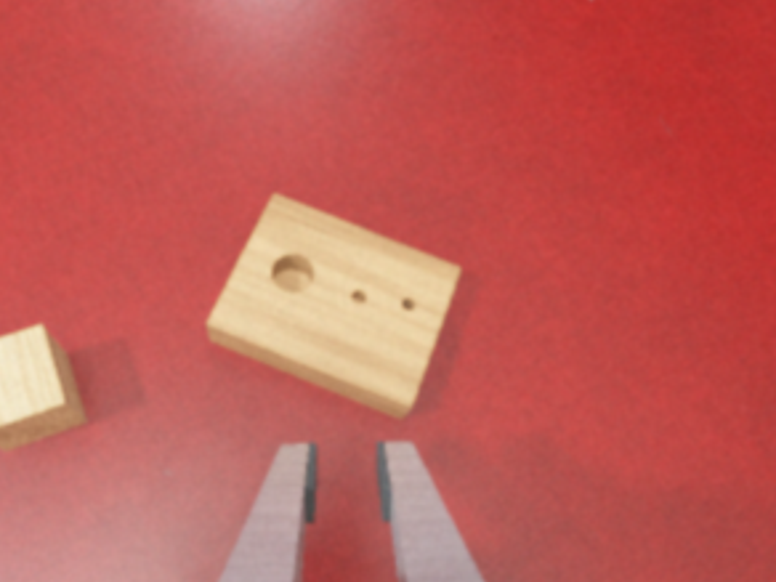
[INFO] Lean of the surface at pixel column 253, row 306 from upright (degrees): 90
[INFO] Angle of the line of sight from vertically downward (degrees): 26
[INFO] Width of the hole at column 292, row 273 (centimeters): 1.5
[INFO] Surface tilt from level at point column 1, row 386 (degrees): 0
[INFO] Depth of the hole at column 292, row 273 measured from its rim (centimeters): 1.3
